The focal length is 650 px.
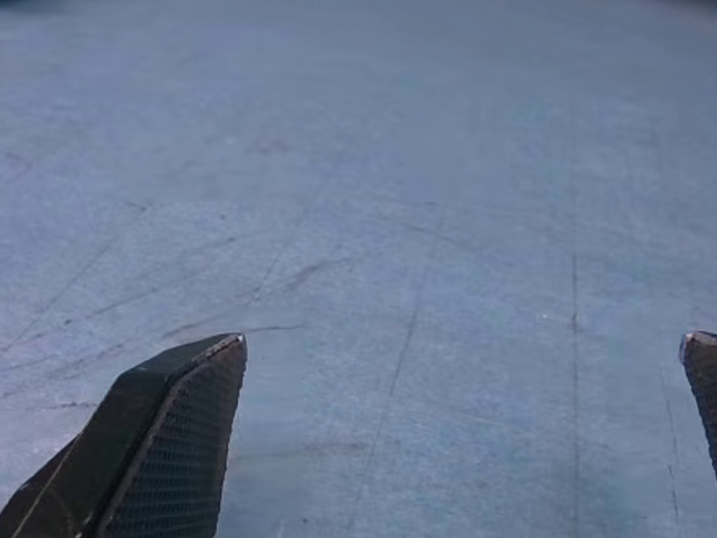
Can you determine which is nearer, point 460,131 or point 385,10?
point 460,131

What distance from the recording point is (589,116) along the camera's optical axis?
26.0cm

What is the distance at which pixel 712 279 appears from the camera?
18.0cm

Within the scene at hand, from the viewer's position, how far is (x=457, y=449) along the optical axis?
0.127 metres

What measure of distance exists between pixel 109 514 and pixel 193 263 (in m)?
0.104

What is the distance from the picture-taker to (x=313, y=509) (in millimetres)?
114

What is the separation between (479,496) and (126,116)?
6.57 inches

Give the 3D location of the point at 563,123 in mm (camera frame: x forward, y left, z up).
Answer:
(251, -81, 58)

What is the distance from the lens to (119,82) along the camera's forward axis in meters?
0.235

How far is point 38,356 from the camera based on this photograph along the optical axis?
13.4 centimetres

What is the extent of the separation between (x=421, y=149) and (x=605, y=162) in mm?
69

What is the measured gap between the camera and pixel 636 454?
130mm

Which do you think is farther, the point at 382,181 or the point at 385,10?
the point at 385,10

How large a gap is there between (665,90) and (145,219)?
248 millimetres

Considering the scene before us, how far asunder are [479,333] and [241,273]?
60 millimetres

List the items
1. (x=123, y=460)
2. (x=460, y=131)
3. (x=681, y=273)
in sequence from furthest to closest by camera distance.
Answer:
(x=460, y=131) > (x=681, y=273) > (x=123, y=460)

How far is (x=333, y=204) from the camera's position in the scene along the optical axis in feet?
0.618

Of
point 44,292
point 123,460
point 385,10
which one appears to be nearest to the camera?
point 123,460

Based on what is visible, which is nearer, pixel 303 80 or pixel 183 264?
pixel 183 264

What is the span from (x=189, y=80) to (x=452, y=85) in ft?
0.345

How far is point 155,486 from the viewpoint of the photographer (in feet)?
0.227

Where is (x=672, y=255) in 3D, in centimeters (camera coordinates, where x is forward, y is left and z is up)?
(18.8, -9.4, 0.4)

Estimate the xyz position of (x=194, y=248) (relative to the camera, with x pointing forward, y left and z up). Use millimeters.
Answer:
(165, 42, 5)
